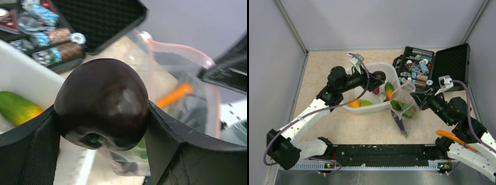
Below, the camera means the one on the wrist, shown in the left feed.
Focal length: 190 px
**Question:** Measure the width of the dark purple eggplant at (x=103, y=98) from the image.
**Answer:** 5.8cm

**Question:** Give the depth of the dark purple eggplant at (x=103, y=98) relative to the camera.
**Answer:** 10.4cm

